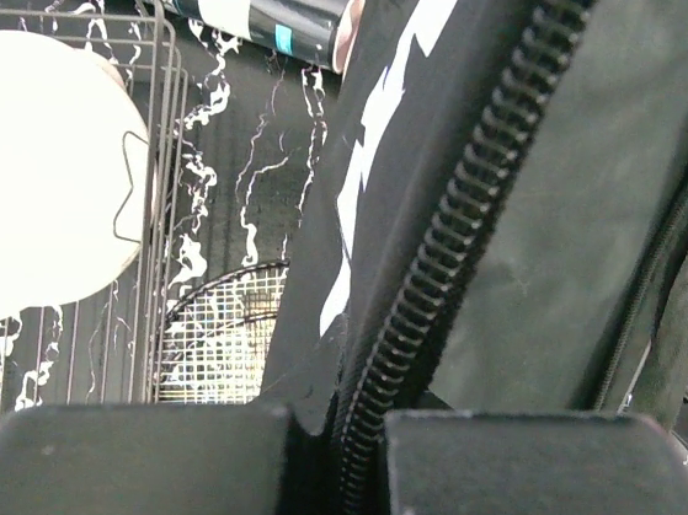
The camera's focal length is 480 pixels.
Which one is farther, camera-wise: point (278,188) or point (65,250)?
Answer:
point (278,188)
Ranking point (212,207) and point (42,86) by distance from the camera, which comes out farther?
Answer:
point (212,207)
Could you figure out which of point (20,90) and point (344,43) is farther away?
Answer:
point (344,43)
